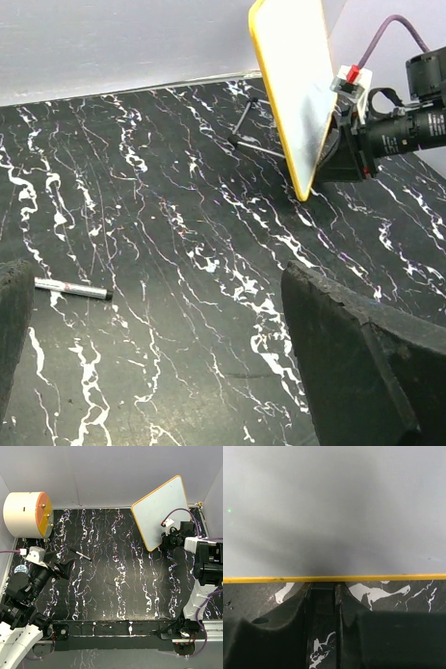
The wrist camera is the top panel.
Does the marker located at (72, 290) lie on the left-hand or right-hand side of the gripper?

left

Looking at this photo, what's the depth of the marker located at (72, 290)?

458 mm

